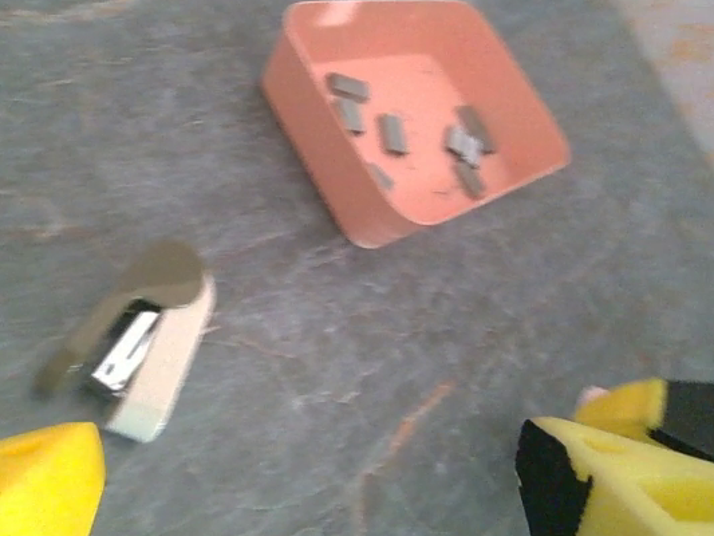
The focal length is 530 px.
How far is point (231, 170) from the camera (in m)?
0.255
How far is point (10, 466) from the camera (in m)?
0.074
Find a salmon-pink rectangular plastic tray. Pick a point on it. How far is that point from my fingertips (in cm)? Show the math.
Where the fingertips would meet: at (308, 446), depth ≈ 9.4 cm
Salmon-pink rectangular plastic tray: at (432, 56), depth ≈ 38.5 cm
Ahead = object depth − fingertip depth = 38.5 − 9.4 = 29.1 cm
Right of the fingertips ≈ 9.4 cm
Down from the fingertips ≈ -17.8 cm
Distance = √(ahead² + right² + down²) = √(29.1² + 9.4² + (-17.8)²) = 35.4 cm
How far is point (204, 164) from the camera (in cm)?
24.8
